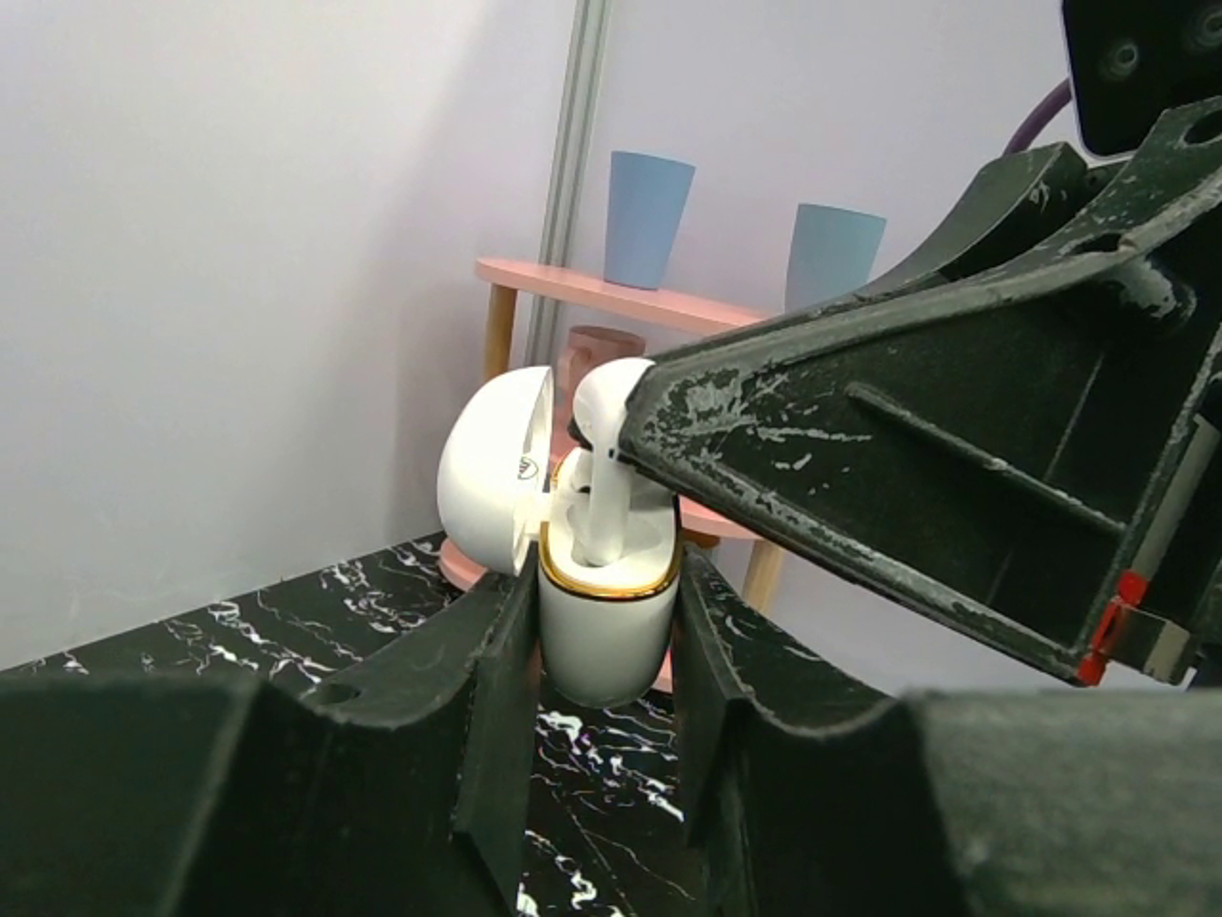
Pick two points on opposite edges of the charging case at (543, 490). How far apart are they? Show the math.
Real size ≈ 5.2 cm
Edge pixels: (475, 395), (663, 658)
Size in pixels = √((663 − 475)² + (658 − 395)²) = 323 px
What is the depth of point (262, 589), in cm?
77.5
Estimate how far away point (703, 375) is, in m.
0.10
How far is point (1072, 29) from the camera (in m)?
0.16
